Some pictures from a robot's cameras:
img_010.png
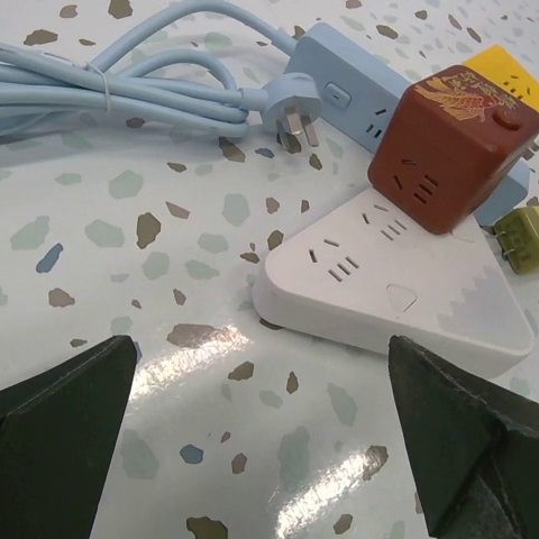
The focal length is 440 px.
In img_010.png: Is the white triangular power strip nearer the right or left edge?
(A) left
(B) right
B
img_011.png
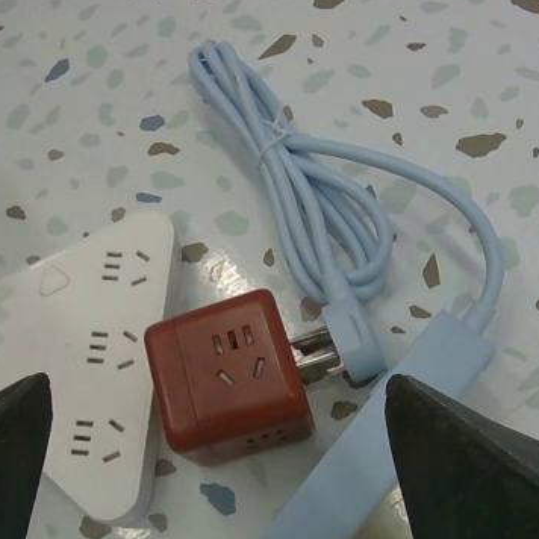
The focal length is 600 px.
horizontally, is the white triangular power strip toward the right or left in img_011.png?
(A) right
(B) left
B
